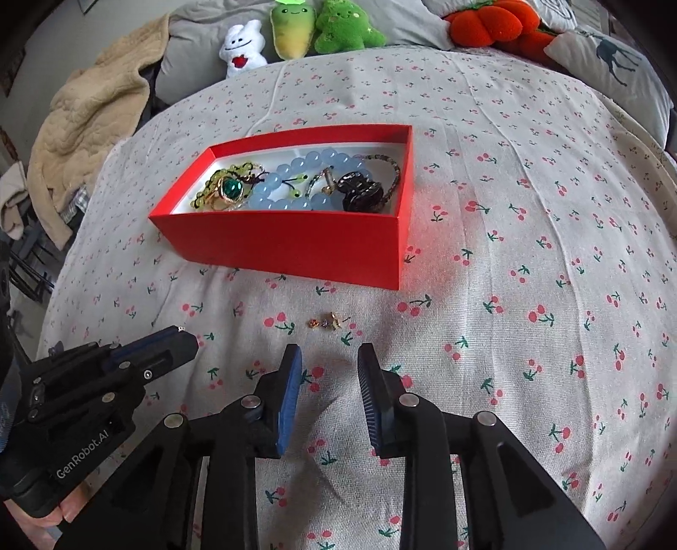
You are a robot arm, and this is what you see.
Q: Less than 200 mm between the lens and the spot at pixel 487,365? Reply YES or NO.
A: YES
Q: Does the spot at pixel 130,295 or the spot at pixel 193,142 sit farther from the camera?
A: The spot at pixel 193,142
Q: What depth does the camera see the spot at pixel 342,222 at?
A: About 111 mm
Q: Which is closer to the camera if you compare the spot at pixel 261,298 and the spot at pixel 167,349?
A: The spot at pixel 167,349
Q: The spot at pixel 521,247 — depth?
A: About 135 mm
